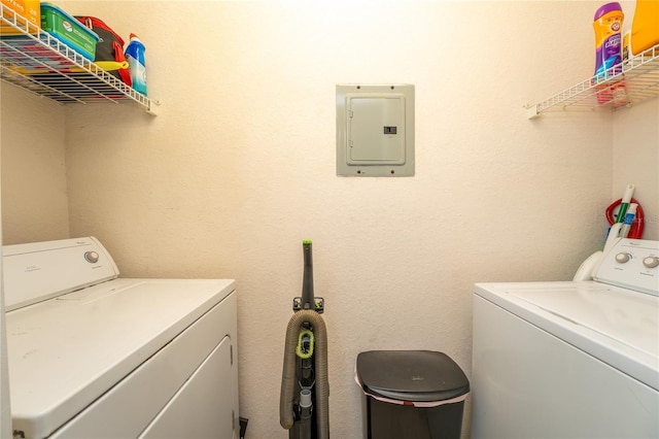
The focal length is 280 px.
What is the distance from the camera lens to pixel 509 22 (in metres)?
1.24

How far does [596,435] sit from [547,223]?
89cm

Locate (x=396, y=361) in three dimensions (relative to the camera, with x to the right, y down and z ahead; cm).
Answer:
(28, 58, 114)

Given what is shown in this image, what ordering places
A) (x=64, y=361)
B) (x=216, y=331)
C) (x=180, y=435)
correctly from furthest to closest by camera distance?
1. (x=216, y=331)
2. (x=180, y=435)
3. (x=64, y=361)

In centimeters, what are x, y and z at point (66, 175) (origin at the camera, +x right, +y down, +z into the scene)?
(-119, -20, 125)

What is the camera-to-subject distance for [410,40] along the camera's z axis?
1235 millimetres

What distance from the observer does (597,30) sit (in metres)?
1.04

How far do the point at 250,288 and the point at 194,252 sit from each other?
0.99 ft

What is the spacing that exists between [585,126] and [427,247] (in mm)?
907

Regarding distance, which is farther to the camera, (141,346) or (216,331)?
(216,331)

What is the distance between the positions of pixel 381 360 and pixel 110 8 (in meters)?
1.93

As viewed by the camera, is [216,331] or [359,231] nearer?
[216,331]

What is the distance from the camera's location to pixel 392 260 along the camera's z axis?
126cm

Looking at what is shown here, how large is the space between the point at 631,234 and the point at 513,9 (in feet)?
3.60

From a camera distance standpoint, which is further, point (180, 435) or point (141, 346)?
point (180, 435)

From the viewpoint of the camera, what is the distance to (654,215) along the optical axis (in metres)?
1.11

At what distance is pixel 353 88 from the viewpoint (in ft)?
4.05

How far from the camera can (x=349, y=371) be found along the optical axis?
1.26m

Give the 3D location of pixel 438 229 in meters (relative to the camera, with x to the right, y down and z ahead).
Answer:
(0.49, 0.04, 1.26)

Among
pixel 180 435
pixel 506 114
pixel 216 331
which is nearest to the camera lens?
pixel 180 435

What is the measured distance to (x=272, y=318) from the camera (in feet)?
4.13

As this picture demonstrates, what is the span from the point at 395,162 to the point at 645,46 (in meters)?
0.82

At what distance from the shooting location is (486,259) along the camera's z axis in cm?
126
